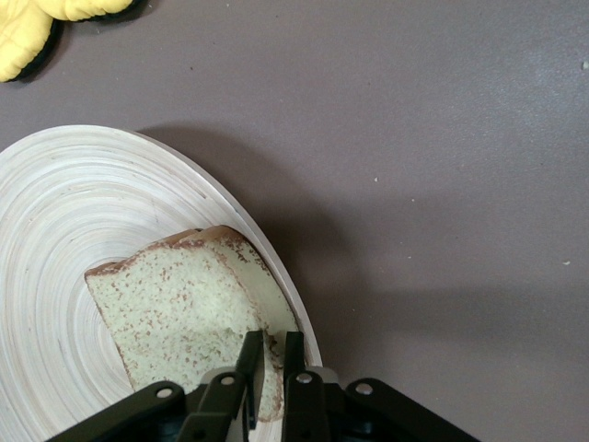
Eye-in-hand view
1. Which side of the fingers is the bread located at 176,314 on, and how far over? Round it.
5 cm to the left or so.
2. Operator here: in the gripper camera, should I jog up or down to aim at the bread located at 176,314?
Needs to go up.
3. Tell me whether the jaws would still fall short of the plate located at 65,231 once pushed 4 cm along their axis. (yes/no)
yes
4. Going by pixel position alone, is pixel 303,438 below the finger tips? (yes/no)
Yes.
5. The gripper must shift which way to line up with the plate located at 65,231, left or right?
The answer is left.
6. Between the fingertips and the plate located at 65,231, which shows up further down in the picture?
The fingertips are further down in the picture.
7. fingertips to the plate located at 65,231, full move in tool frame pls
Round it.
You'd move 14 cm to the left, 4 cm up and 8 cm forward.
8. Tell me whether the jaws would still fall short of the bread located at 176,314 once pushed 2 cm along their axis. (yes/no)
no
